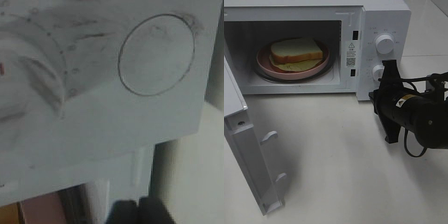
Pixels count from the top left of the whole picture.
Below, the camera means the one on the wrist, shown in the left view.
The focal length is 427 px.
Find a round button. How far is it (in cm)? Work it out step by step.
Pixel: (156, 54)
Endpoints: (126, 85), (185, 26)
Size in pixels = √((185 - 126)² + (85 - 26)²) = 83 px
True size ≈ 3.3 cm
Distance = focal length · true size / size in pixels = 427 · 3.3 / 83 = 17.0 cm
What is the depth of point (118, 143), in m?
0.186
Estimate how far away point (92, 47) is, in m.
0.154
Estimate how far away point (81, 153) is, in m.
0.179
